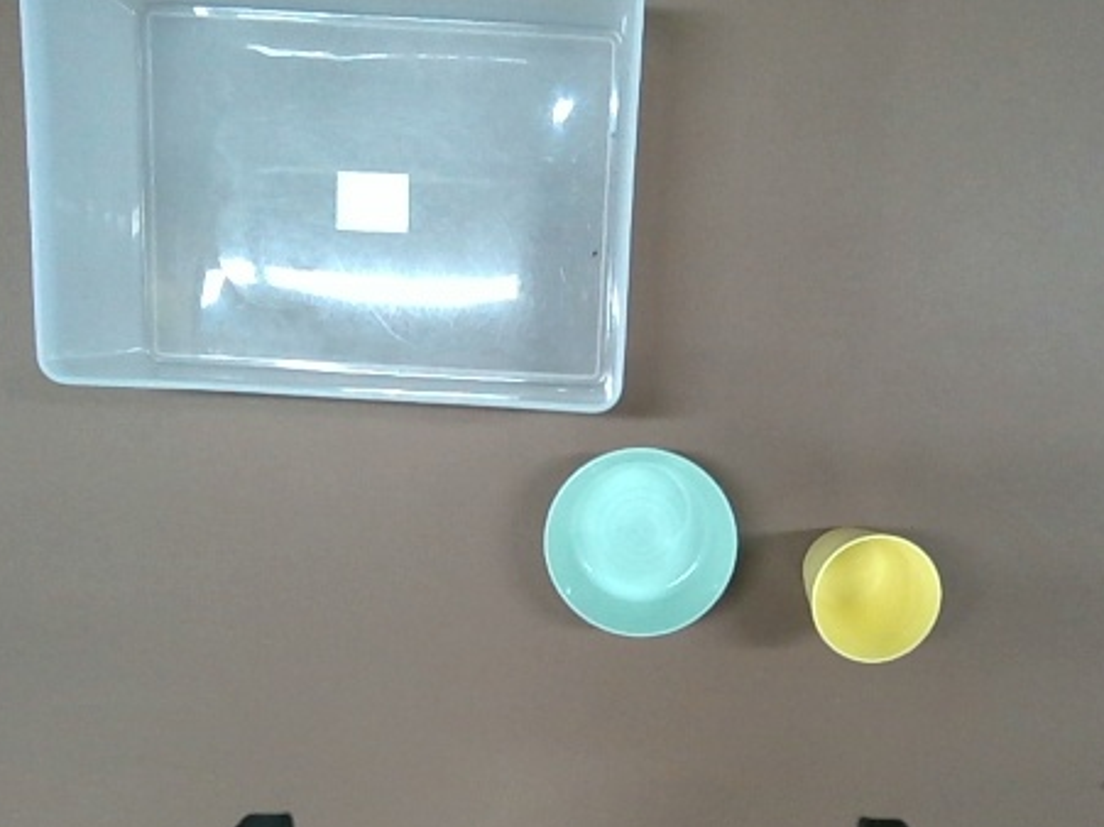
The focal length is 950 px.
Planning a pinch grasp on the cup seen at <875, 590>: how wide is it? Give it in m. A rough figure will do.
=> The true width of the cup seen at <875, 590> is 0.08 metres.
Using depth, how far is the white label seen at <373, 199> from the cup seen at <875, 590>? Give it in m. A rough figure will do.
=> The real-world distance between the white label seen at <373, 199> and the cup seen at <875, 590> is approximately 0.40 metres.
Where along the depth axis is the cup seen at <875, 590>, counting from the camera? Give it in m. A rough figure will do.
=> Along the camera's viewing axis, the cup seen at <875, 590> is 0.58 metres out.
